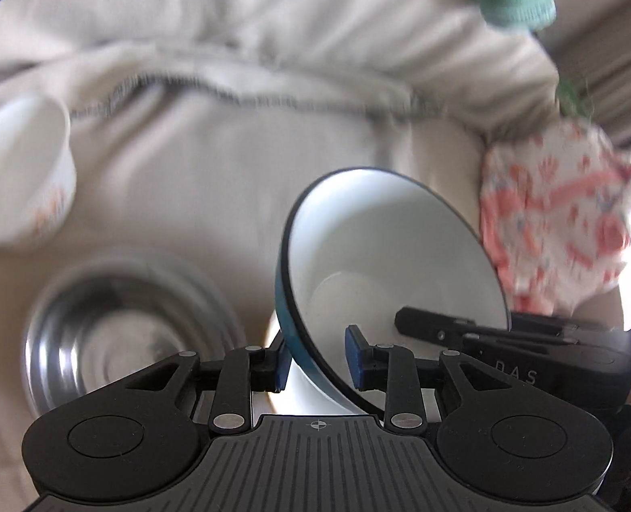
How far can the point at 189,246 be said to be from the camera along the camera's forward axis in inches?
10.41

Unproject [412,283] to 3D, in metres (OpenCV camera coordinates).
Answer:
(0.058, 0.016, 0.173)

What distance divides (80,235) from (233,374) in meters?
0.245

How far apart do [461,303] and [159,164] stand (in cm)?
29.6

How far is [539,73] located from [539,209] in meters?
0.328

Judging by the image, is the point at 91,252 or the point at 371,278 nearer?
the point at 371,278

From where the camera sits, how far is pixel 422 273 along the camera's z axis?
17.4 centimetres

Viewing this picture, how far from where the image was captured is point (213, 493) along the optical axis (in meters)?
0.039

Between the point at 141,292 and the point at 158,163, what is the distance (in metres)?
0.138

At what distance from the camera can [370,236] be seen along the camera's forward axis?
163 mm

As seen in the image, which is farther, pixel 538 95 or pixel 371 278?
pixel 538 95

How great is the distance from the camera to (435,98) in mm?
515

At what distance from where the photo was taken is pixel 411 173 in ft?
1.369

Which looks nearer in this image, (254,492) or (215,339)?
(254,492)

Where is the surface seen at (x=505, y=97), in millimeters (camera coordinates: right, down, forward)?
(425, -359, 509)

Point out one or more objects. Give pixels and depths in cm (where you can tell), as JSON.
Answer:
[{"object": "white floral bowl", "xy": [30, 172]}, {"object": "stainless steel bowl", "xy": [114, 317], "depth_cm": 21.0}, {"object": "blue-and-white enamel bowl", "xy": [392, 252], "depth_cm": 16.8}, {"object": "beige cloth", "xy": [220, 176], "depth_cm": 29.7}, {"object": "pink patterned cloth", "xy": [558, 220], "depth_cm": 47.2}]

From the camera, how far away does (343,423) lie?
6.1cm

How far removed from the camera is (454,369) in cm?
8.0
